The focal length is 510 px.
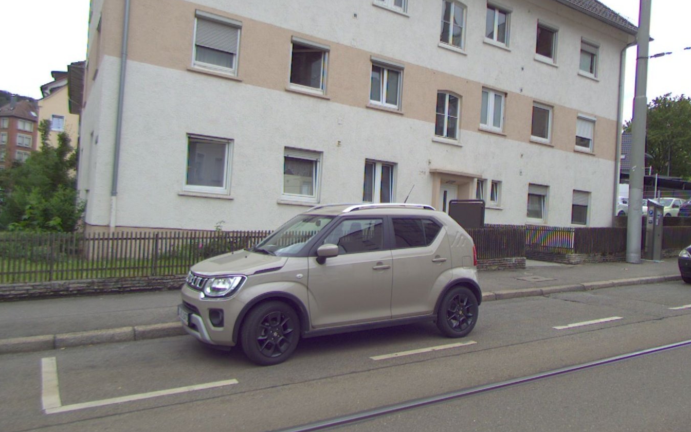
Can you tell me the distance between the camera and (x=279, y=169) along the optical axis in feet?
44.5

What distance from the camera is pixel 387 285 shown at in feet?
18.7

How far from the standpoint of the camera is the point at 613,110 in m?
20.9

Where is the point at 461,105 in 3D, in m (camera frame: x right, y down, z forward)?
(3.84, -3.49, 16.57)

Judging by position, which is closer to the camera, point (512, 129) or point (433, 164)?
point (433, 164)

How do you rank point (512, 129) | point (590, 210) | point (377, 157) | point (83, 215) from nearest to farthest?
1. point (83, 215)
2. point (377, 157)
3. point (512, 129)
4. point (590, 210)

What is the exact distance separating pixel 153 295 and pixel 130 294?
1.16 feet

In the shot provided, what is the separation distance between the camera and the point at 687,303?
8266 millimetres

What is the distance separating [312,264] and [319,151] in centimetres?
910

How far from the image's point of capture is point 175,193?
39.9 feet

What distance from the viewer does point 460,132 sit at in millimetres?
16633

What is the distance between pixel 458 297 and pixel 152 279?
4.86 metres

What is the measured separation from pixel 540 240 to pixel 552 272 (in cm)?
326

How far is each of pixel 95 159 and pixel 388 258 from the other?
8309mm

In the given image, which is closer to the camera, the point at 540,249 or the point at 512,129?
the point at 540,249

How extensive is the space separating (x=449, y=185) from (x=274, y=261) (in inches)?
492

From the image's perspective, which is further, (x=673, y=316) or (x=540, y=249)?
(x=540, y=249)

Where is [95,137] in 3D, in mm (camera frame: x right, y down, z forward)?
(-5486, -1656, 11248)

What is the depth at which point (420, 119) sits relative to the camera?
619 inches

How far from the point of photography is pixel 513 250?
40.6 feet

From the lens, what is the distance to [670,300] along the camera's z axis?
28.1ft

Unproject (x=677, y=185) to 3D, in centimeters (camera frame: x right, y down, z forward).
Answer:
(2401, -214, 3607)

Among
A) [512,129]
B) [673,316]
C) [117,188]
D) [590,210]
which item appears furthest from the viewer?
[590,210]
